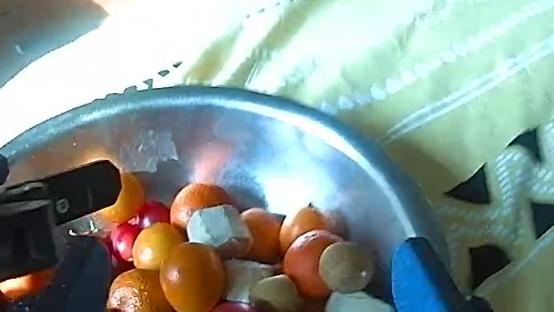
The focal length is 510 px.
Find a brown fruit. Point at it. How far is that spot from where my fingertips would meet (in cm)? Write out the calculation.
Where the fingertips would meet: pixel (247, 265), depth ~ 12.9 cm
Brown fruit: pixel (347, 265), depth ~ 26.1 cm
Ahead = object depth - fingertip depth = 26.1 - 12.9 = 13.2 cm
Right of the fingertips ~ 5.4 cm
Down from the fingertips ~ 3.9 cm
Distance = sqrt(ahead**2 + right**2 + down**2) = sqrt(13.2**2 + 5.4**2 + 3.9**2) = 14.8 cm
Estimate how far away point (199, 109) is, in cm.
35.2
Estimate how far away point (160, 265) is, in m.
0.279
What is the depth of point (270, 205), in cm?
34.6
